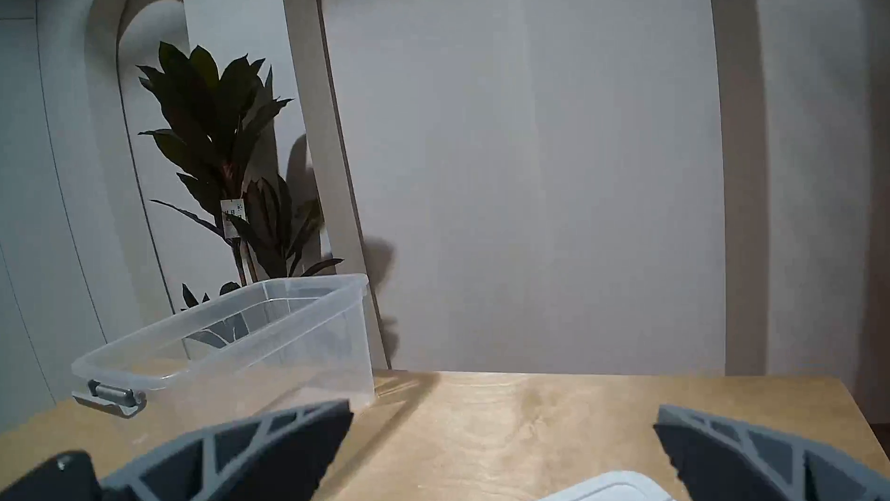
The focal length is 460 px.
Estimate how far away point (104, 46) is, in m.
1.86
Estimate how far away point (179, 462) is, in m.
0.07
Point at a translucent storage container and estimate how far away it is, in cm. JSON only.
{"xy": [276, 343], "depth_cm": 41.9}
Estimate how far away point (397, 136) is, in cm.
163.7
